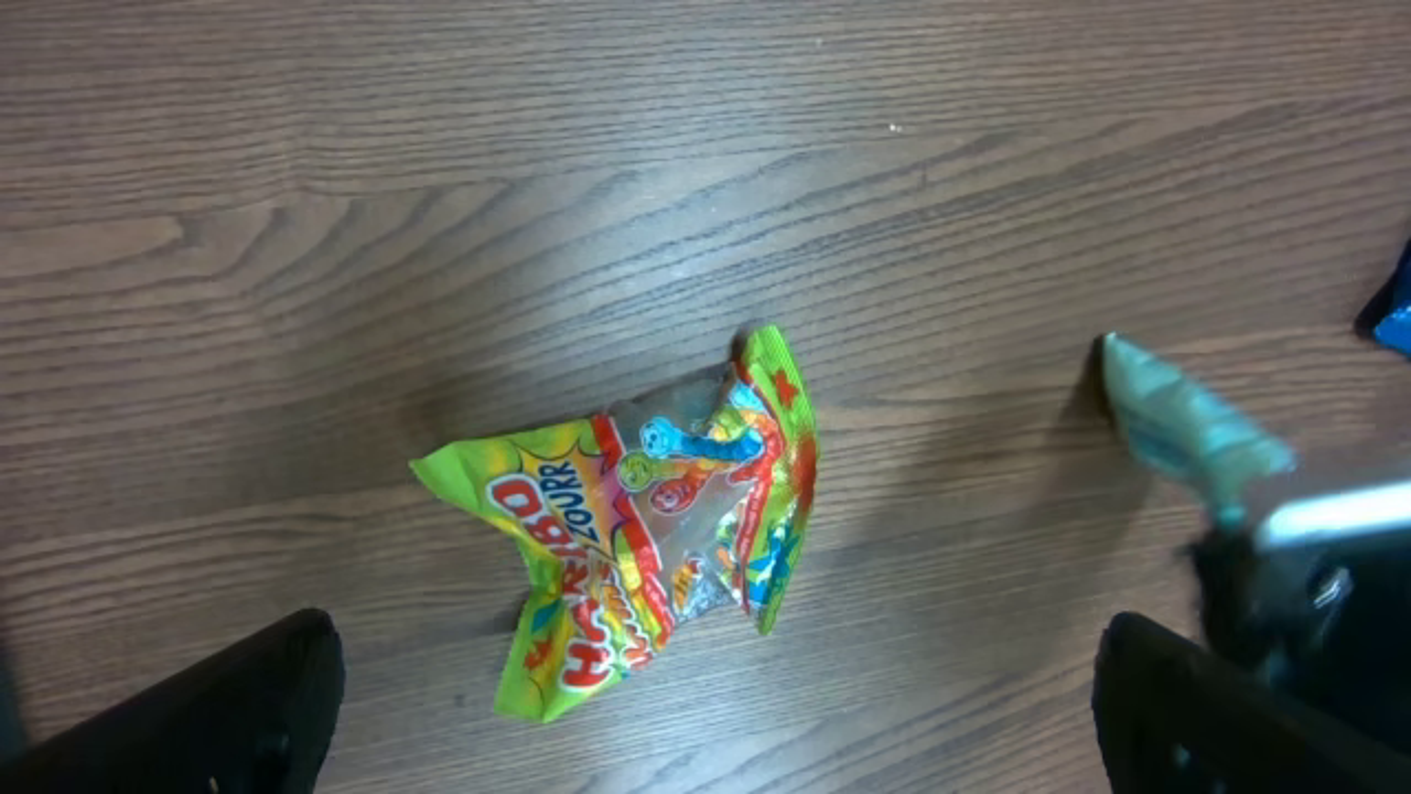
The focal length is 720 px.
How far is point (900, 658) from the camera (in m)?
0.375
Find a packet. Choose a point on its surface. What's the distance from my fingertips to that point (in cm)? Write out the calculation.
Where the fingertips would meet: at (702, 653), depth ≈ 9.5 cm
Packet: at (1187, 431), depth ≈ 31.7 cm
Forward = object depth − fingertip depth = 31.7 − 9.5 = 22.2 cm
Right of the fingertips ≈ 21.4 cm
Down from the fingertips ≈ -2.0 cm
Distance = √(forward² + right² + down²) = √(22.2² + 21.4² + (-2.0)²) = 30.9 cm
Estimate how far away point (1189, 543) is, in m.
0.401
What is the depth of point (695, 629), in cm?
35.1
